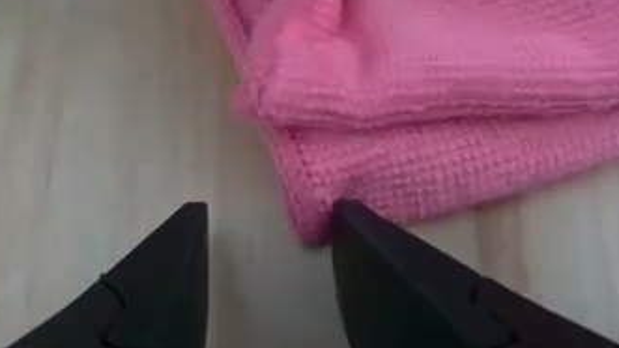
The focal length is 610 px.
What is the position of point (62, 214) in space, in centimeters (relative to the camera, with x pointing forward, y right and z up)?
(11.4, -4.8, -0.8)

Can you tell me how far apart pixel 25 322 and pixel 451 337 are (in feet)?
0.256

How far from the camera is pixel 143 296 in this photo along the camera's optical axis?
2.72 inches

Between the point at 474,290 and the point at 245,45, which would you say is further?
the point at 245,45

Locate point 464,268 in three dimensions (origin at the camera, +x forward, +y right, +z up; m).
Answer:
(0.083, 0.019, -0.012)

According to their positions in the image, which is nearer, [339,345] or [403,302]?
[403,302]

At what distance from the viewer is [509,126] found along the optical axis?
0.360 feet

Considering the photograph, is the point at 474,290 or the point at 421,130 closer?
the point at 474,290

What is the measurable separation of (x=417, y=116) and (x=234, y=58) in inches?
1.57

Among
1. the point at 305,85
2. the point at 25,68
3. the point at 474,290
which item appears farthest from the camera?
the point at 25,68

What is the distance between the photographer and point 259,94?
10.4 cm

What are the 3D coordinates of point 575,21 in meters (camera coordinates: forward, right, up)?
(0.108, 0.045, 0.026)

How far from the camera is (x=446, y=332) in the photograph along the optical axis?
0.069 m

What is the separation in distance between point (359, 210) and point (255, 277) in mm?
23

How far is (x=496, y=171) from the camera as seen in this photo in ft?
0.359

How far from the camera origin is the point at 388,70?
10.4cm

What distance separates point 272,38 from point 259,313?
0.160 ft

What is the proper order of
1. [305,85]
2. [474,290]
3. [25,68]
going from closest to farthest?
[474,290] → [305,85] → [25,68]

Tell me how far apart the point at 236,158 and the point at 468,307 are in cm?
5.9

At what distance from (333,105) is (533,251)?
4.3cm

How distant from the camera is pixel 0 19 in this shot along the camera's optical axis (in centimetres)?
13.0

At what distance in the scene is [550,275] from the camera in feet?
0.364

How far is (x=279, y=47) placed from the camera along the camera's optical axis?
0.344 ft
